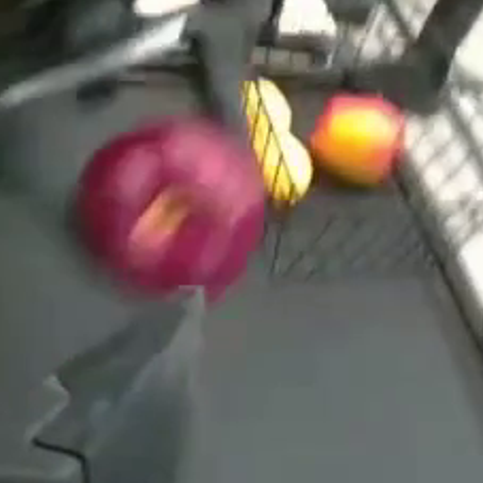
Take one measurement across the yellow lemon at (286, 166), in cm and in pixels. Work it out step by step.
Real span: about 5.8 cm
Edges: (277, 135), (296, 200)
Span in pixels = sqrt((296 - 277)^2 + (200 - 135)^2) = 68 px
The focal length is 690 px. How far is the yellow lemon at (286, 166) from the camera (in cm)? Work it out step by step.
Depth = focal length * real span / span in pixels = 690 * 5.8 / 68 = 58.9 cm
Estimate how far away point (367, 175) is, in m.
0.650
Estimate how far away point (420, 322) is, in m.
0.589
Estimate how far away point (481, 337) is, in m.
0.583
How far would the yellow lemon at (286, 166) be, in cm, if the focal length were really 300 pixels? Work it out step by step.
Depth = focal length * real span / span in pixels = 300 * 5.8 / 68 = 25.6 cm
